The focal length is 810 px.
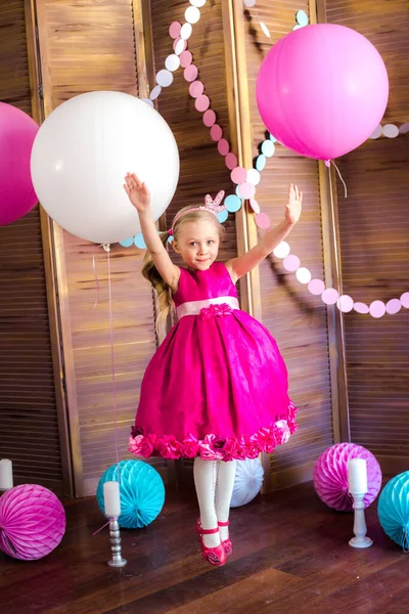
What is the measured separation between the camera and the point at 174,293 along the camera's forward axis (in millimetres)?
2449

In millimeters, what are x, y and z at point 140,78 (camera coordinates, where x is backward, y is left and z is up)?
(-3270, 259, 927)

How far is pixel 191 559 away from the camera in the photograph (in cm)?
256

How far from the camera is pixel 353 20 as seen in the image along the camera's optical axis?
320 centimetres

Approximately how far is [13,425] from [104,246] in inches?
49.1

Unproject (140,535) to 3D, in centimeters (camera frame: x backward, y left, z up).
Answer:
(-280, 22, -79)

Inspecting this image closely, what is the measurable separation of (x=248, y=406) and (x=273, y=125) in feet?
3.16

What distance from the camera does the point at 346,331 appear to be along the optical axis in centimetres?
335

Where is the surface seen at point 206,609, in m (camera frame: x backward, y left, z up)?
(-2.20, 0.00, -0.82)

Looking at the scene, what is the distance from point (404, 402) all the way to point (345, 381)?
255mm

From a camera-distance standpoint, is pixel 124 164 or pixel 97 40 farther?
pixel 97 40

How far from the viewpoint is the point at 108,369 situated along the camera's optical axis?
3.31 meters

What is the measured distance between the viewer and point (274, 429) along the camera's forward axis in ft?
7.61

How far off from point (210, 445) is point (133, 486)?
27.0 inches

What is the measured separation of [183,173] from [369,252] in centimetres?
82

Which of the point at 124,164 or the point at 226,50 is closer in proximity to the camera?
the point at 124,164

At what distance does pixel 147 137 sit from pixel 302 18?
3.87ft

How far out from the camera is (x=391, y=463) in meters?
3.30

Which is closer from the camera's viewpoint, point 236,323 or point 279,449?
point 236,323

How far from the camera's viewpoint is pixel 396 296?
322cm

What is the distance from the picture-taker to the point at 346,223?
3.31m
